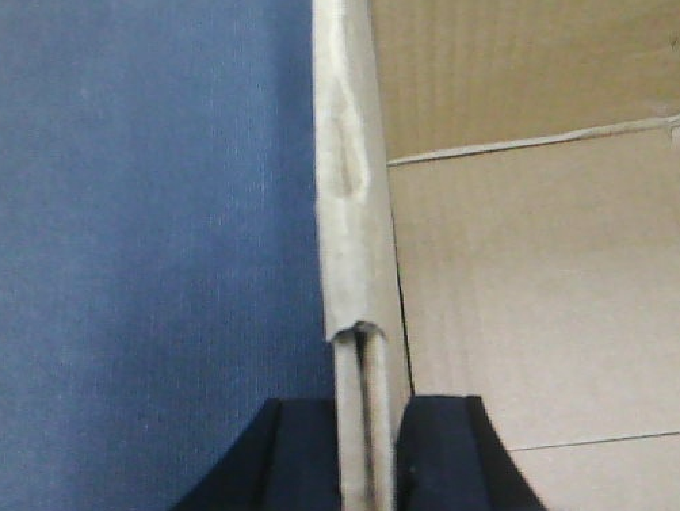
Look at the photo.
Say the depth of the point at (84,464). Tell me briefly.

Close to 330 mm.

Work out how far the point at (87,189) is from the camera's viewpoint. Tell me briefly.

Maybe 394 mm.

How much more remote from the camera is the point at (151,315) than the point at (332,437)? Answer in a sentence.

Depth difference is 266 mm.

